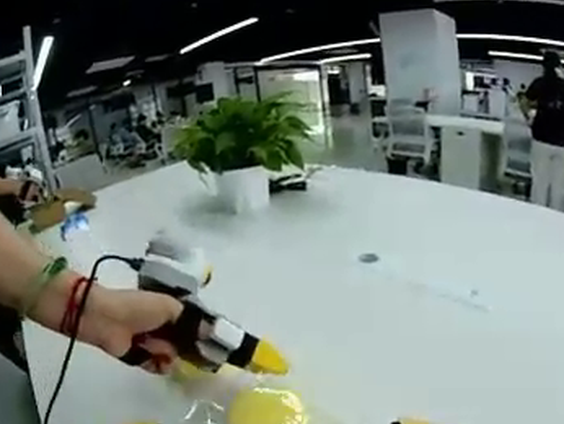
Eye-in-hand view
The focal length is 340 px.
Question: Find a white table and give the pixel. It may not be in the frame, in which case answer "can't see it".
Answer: (537, 364)

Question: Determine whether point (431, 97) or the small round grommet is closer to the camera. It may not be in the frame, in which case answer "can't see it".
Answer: small round grommet

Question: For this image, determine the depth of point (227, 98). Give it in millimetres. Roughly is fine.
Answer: 865

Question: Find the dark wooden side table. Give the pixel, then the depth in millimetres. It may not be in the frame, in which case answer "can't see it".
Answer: can't see it

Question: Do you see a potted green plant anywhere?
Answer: Yes.

